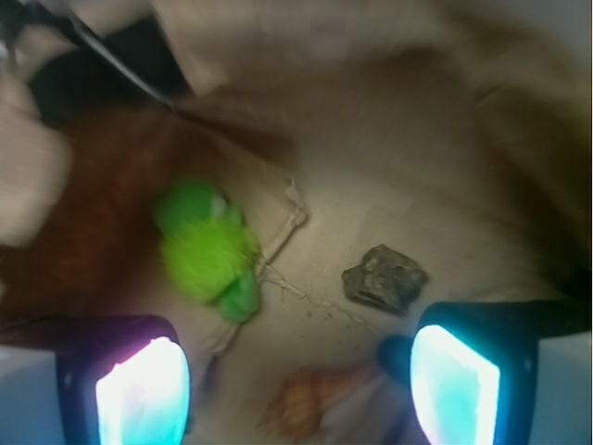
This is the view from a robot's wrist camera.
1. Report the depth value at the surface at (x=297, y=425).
13.8 cm.
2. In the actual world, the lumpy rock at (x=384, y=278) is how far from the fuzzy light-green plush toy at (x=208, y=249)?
It comes to 8.0 cm.
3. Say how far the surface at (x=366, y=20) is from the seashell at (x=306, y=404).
Best guess: 15.1 cm.
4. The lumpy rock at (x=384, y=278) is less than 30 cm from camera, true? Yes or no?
yes
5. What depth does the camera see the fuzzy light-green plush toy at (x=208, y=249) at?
It's about 13.7 cm away.
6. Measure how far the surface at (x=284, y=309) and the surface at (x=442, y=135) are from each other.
11.6 cm or so.
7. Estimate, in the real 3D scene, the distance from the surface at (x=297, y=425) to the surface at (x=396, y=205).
About 11.8 cm.
